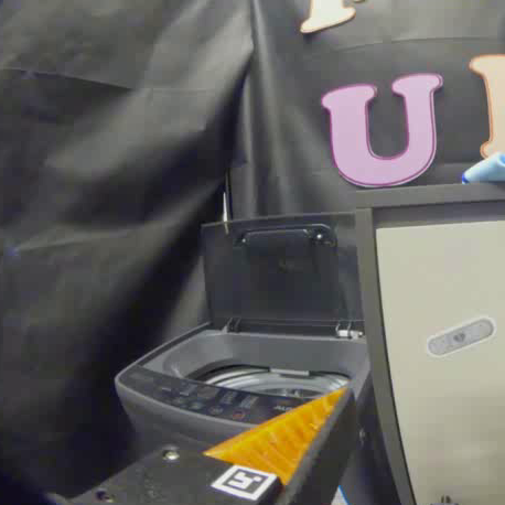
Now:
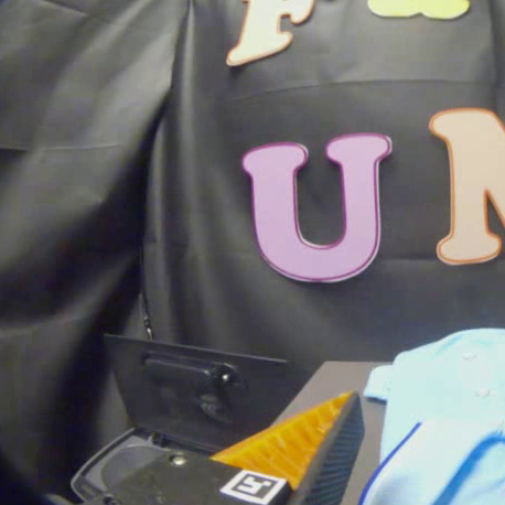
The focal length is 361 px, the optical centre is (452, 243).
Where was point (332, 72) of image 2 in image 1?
[390, 34]
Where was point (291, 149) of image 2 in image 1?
[363, 88]
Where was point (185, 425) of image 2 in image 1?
[265, 301]
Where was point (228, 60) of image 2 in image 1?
[302, 28]
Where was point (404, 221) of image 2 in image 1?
[453, 134]
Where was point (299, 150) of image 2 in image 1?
[369, 88]
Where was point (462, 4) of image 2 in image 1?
out of view
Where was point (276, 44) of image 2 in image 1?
[342, 16]
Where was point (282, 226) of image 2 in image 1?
[356, 145]
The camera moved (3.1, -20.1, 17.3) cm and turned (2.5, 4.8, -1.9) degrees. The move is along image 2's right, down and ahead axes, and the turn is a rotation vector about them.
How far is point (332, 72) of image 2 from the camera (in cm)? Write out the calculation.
Match in image 1: (390, 34)
Lens distortion: too large to triangulate
Estimated depth ~ 60.1 cm
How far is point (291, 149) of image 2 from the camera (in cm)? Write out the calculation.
Match in image 1: (363, 88)
Lens distortion: too large to triangulate
Estimated depth ~ 61.1 cm
